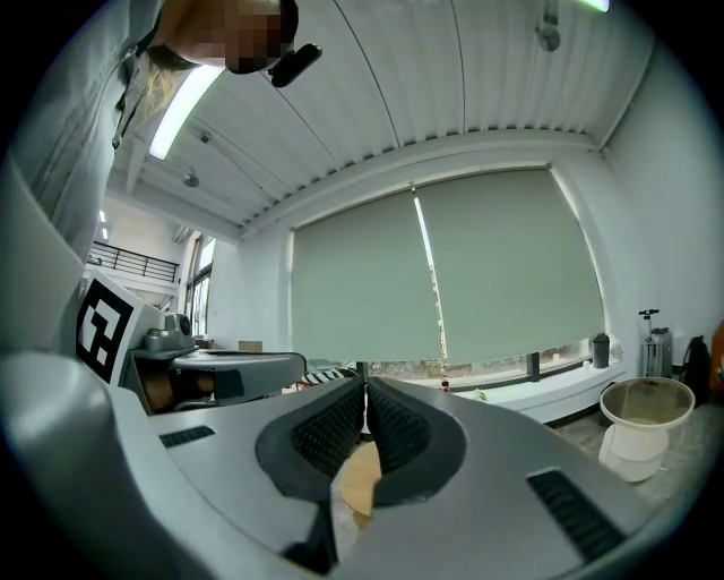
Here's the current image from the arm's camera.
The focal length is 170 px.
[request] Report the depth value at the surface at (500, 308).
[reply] It's about 135.1 cm away.
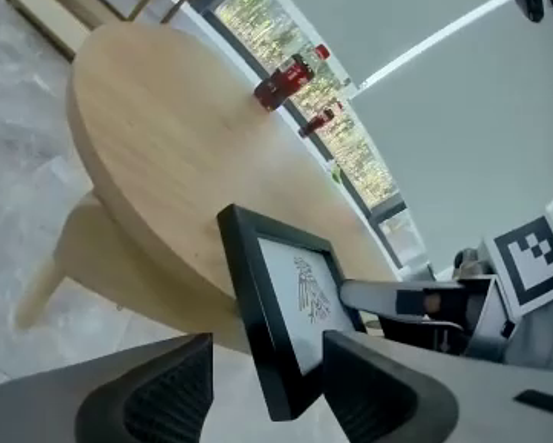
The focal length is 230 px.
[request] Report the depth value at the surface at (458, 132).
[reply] It's about 118.9 cm away.
